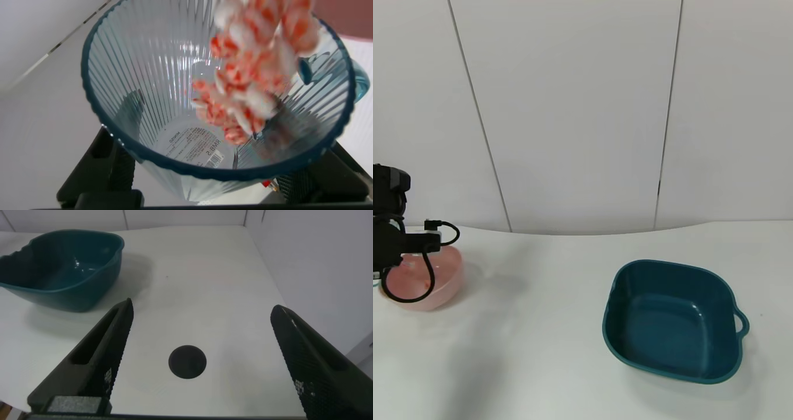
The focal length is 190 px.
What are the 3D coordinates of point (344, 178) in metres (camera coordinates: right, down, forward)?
(0.057, 0.026, 0.066)

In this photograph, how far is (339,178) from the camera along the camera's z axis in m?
0.07

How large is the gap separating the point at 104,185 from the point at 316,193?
0.08 meters

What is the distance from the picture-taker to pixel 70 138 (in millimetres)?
414

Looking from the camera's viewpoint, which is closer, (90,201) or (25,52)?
(90,201)

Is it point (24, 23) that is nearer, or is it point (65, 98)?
point (24, 23)

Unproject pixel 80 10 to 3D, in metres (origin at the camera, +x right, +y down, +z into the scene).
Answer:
(-0.198, -0.182, 0.360)

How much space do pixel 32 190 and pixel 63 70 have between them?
0.27 m

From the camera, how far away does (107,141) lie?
8.3 centimetres

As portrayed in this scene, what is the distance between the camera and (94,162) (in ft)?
0.24

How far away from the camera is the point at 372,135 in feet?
0.88

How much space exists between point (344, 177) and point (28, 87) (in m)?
0.54

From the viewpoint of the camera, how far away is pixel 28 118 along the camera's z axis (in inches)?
16.05

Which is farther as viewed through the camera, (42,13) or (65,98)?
(65,98)

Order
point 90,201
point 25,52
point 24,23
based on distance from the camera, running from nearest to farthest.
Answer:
1. point 90,201
2. point 24,23
3. point 25,52

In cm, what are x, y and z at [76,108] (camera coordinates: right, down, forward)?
(-23.5, 1.0, 41.7)

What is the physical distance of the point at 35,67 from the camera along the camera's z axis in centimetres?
41.7

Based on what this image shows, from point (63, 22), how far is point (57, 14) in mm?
19

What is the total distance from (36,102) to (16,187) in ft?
0.60

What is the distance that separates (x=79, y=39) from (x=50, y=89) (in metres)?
0.13

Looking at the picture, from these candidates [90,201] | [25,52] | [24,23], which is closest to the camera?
[90,201]

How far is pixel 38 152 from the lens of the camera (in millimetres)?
403
